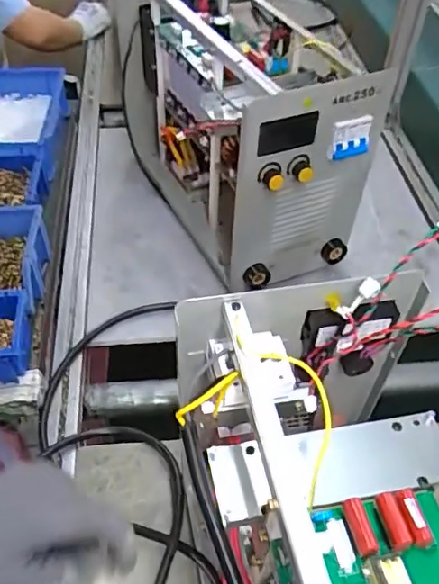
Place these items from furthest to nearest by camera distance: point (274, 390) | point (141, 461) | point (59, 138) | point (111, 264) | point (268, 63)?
point (59, 138) → point (111, 264) → point (268, 63) → point (141, 461) → point (274, 390)

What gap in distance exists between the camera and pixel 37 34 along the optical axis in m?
1.283

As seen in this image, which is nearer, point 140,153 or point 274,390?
point 274,390

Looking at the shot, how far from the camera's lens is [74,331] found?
2.638ft

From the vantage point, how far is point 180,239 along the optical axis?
0.876 metres

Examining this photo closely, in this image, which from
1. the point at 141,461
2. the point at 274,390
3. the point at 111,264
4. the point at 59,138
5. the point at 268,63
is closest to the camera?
the point at 274,390

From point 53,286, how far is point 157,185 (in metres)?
0.284

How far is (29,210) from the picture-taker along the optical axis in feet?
2.665

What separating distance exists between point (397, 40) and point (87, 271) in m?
0.737

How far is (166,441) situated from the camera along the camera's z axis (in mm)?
644

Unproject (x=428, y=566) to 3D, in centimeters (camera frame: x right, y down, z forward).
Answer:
(13.1, 17.2, 32.0)

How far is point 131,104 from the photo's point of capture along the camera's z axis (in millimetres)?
1046

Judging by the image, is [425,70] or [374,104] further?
[425,70]

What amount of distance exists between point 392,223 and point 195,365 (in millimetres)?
649

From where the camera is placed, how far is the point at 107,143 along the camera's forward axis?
1140mm

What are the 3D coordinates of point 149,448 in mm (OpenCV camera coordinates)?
(-87, 194, 635)

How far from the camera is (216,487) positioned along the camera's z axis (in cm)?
38.4

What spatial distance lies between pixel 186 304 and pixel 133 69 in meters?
0.719

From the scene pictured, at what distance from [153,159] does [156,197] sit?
13.6cm

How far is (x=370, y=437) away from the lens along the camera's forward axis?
0.402 metres

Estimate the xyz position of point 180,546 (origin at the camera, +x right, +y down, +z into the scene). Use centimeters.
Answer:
(-4.1, 26.9, 53.3)

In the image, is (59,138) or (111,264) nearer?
(111,264)

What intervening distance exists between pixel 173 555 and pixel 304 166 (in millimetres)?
481
